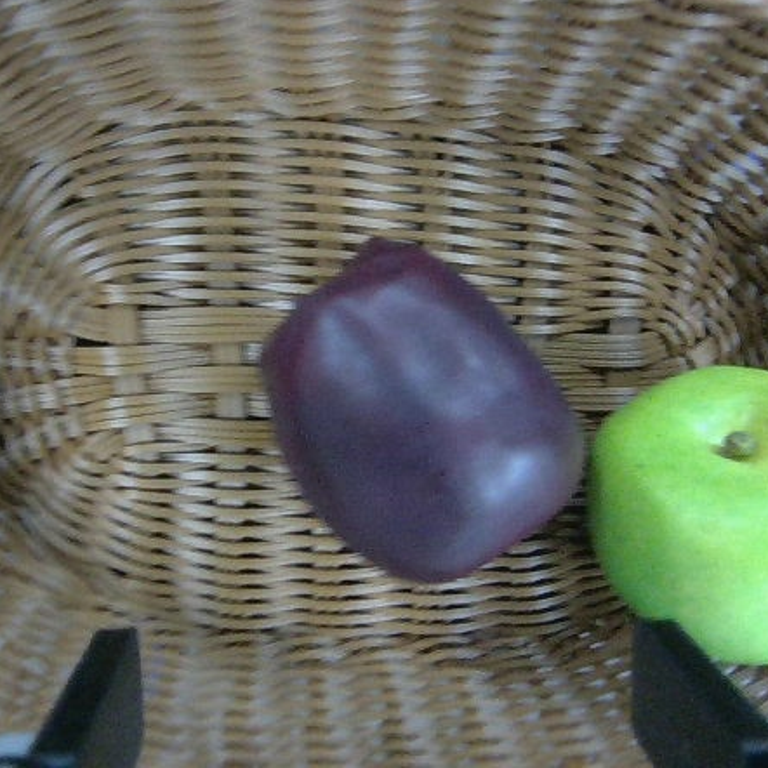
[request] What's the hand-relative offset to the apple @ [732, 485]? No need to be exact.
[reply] Right: 10 cm, up: 2 cm and forward: 5 cm
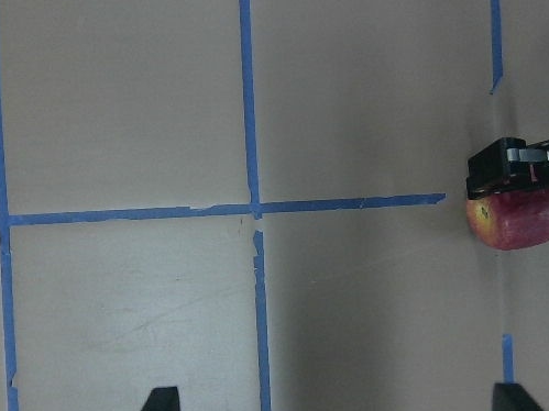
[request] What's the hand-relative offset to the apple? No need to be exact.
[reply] Right: 18 cm, up: 2 cm and forward: 28 cm
